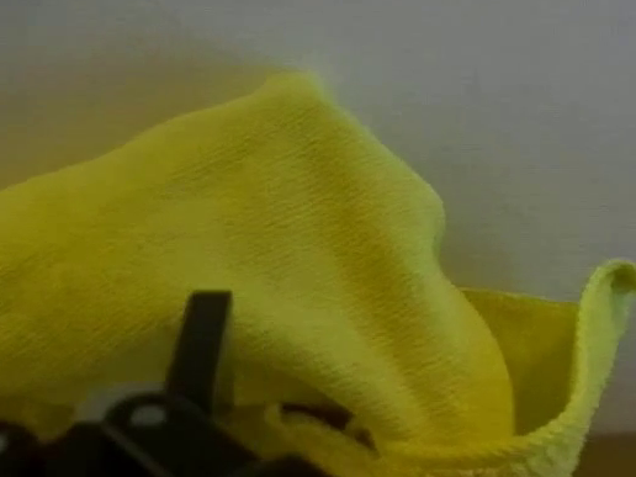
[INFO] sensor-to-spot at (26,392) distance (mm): 280
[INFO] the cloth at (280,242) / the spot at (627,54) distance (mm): 124
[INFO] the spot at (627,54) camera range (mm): 283
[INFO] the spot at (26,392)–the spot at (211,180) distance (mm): 87
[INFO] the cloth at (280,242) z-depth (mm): 271
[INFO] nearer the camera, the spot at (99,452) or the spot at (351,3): spot at (99,452)
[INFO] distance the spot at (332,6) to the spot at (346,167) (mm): 51
